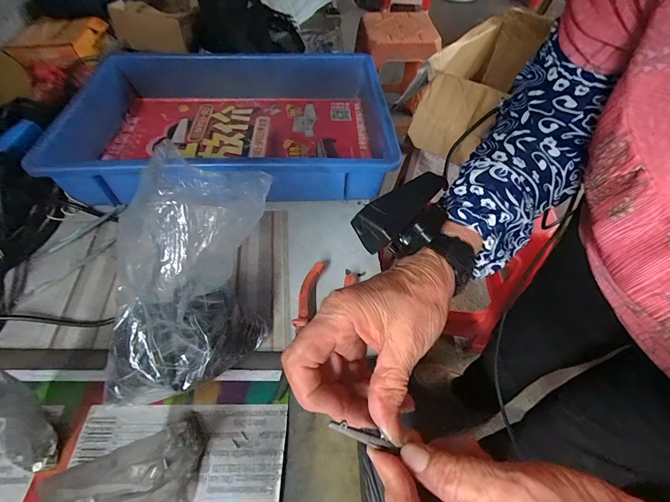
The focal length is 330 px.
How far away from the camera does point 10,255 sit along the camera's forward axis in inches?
14.73

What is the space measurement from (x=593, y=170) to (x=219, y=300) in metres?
0.312

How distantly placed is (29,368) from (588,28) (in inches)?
20.77

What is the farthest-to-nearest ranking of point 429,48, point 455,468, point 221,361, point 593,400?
point 429,48 → point 593,400 → point 221,361 → point 455,468

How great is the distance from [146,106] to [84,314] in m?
0.393

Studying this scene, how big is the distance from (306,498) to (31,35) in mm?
915

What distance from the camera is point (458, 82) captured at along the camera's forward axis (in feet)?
1.502

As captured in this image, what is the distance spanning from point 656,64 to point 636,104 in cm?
2.0

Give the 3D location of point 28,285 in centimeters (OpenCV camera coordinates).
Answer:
(-33.9, 3.9, 36.1)

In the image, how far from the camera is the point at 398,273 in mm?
207

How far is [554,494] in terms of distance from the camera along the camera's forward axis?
5.37 inches

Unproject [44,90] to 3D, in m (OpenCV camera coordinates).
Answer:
(-0.464, -0.256, 0.521)

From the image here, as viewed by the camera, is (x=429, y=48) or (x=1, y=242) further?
(x=429, y=48)

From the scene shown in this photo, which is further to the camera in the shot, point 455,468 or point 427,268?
point 427,268

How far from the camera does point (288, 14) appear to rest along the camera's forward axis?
0.830m

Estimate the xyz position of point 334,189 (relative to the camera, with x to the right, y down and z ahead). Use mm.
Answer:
(0, -81, 431)

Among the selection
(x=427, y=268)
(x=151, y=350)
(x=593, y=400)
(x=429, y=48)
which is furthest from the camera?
(x=429, y=48)

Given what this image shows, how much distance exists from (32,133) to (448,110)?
0.562 meters

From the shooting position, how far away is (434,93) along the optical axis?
47.9 centimetres

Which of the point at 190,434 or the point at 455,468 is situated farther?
the point at 190,434

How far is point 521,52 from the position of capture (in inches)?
26.73

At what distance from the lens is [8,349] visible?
0.323m

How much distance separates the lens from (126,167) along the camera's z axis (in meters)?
0.373
